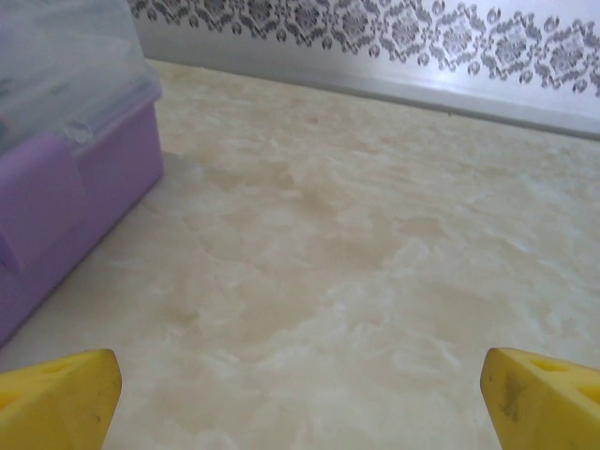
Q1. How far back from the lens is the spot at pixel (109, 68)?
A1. 8.4 inches

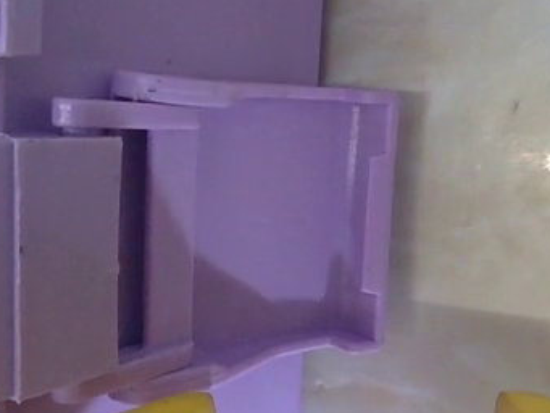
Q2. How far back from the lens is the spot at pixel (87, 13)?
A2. 3.6 inches

